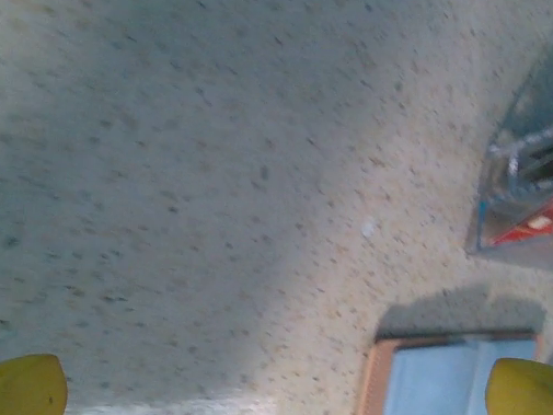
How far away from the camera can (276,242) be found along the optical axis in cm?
18.5

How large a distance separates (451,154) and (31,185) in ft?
0.665

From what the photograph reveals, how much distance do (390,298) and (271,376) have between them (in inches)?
2.99

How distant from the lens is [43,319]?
0.141 m

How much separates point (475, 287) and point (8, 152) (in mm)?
251

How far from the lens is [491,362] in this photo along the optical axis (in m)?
0.260

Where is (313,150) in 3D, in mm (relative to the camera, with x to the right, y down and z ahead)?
(16, -25, 190)

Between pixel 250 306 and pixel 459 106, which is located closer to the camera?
pixel 250 306

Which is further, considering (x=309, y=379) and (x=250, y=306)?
(x=309, y=379)

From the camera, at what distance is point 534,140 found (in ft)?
0.758

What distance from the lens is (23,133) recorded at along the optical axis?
0.134 metres

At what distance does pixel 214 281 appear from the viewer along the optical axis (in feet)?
0.563

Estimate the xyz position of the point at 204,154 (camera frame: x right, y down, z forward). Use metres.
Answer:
(-0.028, -0.020, 0.165)

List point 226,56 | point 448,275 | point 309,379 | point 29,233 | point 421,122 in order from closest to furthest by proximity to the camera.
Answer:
point 29,233
point 226,56
point 309,379
point 421,122
point 448,275

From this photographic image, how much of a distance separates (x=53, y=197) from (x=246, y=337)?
9.5 centimetres

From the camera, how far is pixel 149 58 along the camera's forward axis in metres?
0.151

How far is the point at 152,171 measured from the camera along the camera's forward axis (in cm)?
15.5

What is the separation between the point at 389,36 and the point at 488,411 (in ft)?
0.554

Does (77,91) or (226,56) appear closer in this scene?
(77,91)

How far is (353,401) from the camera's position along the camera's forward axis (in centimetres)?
21.7

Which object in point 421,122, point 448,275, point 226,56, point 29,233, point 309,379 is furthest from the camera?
point 448,275

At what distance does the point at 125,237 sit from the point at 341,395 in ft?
0.445

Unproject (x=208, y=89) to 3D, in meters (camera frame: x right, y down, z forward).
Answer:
(-0.026, -0.045, 0.163)
